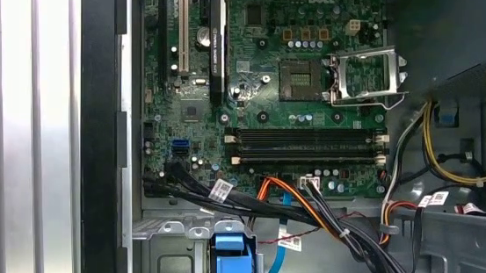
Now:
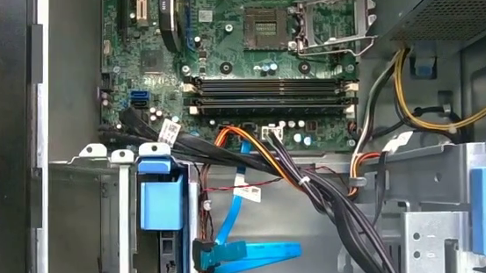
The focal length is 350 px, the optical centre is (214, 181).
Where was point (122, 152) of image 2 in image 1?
[198, 229]
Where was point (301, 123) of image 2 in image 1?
[335, 172]
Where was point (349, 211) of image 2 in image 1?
[389, 265]
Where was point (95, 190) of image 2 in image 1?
hidden
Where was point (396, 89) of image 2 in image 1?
[425, 141]
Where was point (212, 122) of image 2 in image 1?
[251, 171]
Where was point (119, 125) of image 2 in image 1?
[161, 174]
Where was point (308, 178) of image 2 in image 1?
[347, 230]
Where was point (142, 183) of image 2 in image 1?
[218, 258]
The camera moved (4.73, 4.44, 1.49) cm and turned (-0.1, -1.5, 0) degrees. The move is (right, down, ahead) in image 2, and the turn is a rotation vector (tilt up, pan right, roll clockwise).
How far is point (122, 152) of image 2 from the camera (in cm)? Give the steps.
Same point in image 1: (198, 229)
Lens distortion: small
Without the rotation = (198, 229) rotated by (0.1, 1.5, 0) degrees = (207, 228)
Disparity in x = 207 - 122 = 85 px
Pixels from centre = 207 - 214 = -7 px
Depth = (focal length · move right - pixels from centre · move ahead) / disparity = (350 · 4.73 - (-7) · 1.49) / 85 = (1655.5 - (-10.43)) / 85 = 1665.93 / 85 = 19.6 cm
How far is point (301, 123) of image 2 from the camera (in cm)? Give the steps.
Same point in image 1: (335, 172)
Lens distortion: small
Without the rotation = (335, 172) rotated by (0.1, 1.5, 0) degrees = (345, 171)
Disparity in y = 171 - 123 = 48 px
Pixels from centre = 171 - 181 = -10 px
Depth = (focal length · move down - pixels from centre · move ahead) / disparity = (350 · 4.44 - (-10) · 1.49) / 48 = (1554 - (-14.9)) / 48 = 1568.9 / 48 = 32.7 cm
